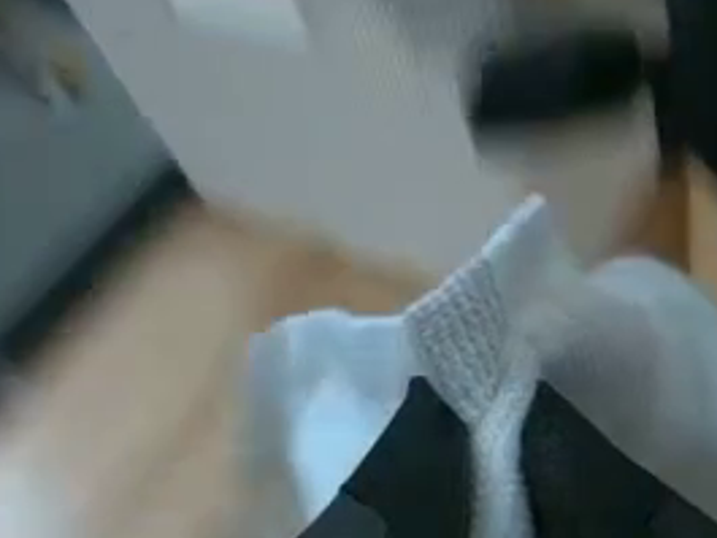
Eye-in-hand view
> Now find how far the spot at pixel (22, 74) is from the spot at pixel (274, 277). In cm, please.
204.6 cm
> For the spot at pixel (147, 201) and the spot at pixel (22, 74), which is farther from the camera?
The spot at pixel (22, 74)
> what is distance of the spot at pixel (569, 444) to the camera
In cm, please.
8.4 cm
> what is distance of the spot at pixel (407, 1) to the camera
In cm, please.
29.9 cm
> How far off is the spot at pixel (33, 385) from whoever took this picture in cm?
49.0 cm
